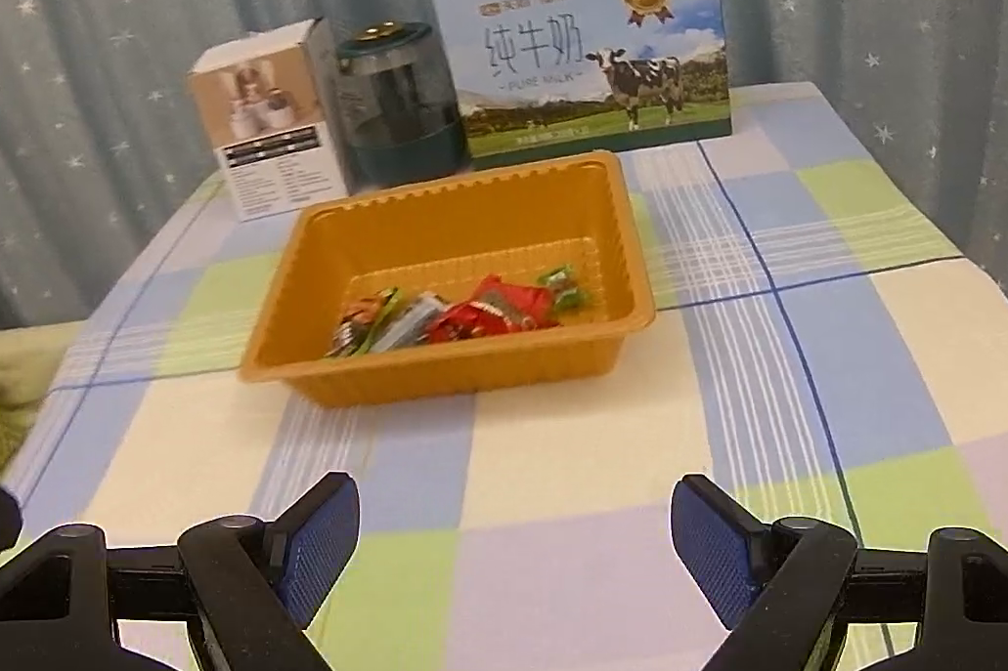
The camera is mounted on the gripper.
how wide the orange plastic tray near (519, 222) is in millimetres? Tell me briefly. Answer: Maybe 269 millimetres.
How far is the orange plastic tray near (519, 222) from where the picture was taken in millimetres? Tell me briefly. Answer: 599 millimetres, roughly.
